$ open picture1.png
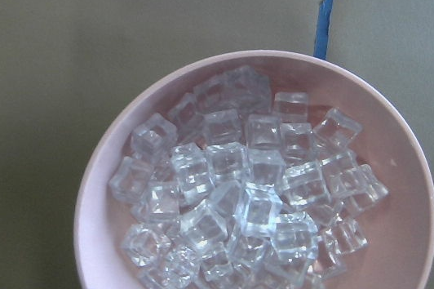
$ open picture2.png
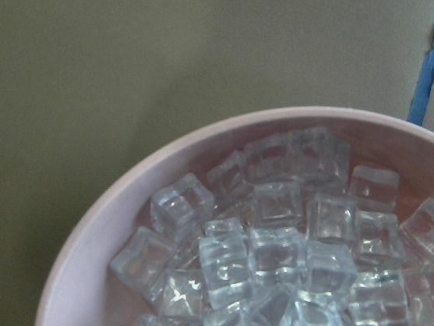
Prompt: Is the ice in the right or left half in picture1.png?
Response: left

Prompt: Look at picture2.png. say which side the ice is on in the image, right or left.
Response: right

